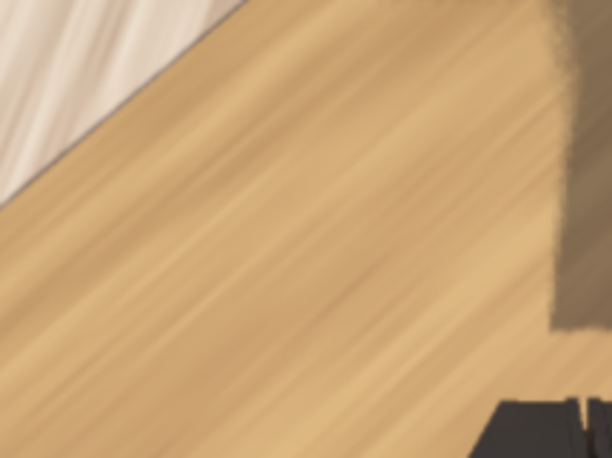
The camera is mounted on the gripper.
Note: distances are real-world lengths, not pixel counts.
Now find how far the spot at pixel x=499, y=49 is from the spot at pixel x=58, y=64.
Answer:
2.0 in
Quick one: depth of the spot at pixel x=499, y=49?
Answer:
6.2 in
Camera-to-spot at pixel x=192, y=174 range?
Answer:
6.1 in
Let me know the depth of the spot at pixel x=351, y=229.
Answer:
6.0 in
